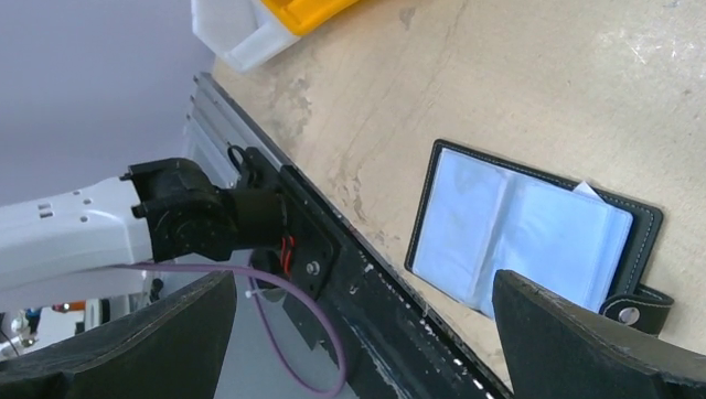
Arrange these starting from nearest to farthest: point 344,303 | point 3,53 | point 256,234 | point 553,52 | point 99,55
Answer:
1. point 553,52
2. point 344,303
3. point 256,234
4. point 3,53
5. point 99,55

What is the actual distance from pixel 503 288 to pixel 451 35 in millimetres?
249

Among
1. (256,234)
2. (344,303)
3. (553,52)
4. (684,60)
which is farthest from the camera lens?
(256,234)

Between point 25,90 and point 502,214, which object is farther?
point 25,90

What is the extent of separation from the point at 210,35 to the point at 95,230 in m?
0.240

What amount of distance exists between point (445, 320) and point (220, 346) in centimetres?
24.4

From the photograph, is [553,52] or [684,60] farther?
[553,52]

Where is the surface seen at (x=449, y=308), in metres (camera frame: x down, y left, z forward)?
(0.079, -0.070, 0.347)

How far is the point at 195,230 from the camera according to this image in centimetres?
41.6

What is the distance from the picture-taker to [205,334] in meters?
0.121

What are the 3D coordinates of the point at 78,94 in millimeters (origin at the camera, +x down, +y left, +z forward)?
(-136, 354, 624)

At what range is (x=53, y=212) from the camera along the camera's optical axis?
0.379 m

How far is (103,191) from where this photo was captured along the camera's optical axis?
1.320ft

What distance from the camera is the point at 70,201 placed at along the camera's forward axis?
38.9cm

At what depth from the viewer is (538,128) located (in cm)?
28.7

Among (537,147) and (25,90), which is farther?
(25,90)

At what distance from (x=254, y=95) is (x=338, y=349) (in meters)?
0.310

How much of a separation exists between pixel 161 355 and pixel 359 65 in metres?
0.356

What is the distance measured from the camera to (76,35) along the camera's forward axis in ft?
1.924

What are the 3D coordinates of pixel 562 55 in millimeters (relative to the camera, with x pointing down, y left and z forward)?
(-84, -121, 273)

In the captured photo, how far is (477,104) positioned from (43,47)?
0.531 metres

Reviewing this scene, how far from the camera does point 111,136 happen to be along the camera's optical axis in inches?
26.71

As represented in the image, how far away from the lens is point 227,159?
2.017 feet
